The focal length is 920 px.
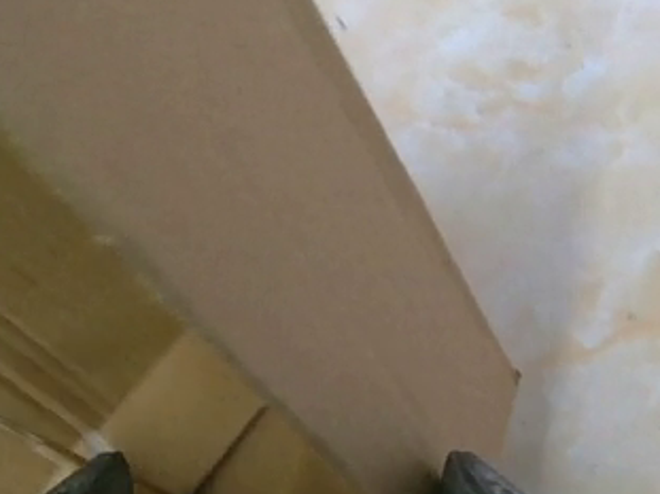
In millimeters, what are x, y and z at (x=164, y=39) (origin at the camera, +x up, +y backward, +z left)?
(22, -99, 17)

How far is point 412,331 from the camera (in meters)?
0.154

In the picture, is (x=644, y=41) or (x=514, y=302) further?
(x=644, y=41)

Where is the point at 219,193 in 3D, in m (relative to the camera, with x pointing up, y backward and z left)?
(0.006, -0.106, 0.013)

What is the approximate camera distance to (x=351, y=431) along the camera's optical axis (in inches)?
5.22

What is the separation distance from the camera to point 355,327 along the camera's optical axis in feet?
0.446

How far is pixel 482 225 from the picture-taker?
22.6 cm

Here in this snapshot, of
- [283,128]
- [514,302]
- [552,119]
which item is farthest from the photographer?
[552,119]

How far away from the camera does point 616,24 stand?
0.793 ft

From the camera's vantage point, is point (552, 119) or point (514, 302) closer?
point (514, 302)

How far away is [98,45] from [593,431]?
0.141m

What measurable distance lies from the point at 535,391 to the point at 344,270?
0.087 meters

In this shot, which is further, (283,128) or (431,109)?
(431,109)

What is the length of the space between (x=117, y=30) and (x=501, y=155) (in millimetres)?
155

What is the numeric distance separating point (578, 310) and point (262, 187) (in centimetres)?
11.5

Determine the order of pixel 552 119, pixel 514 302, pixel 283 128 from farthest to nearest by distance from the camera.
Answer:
pixel 552 119 > pixel 514 302 > pixel 283 128

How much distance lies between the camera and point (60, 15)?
0.282ft

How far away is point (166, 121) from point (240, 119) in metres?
0.014

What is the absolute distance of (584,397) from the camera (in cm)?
19.7

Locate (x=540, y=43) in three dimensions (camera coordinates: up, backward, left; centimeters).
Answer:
(5.2, -24.7, -5.5)

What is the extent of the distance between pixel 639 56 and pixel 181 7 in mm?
163

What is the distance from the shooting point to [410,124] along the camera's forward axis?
24.9 cm

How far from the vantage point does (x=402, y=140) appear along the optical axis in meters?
0.247
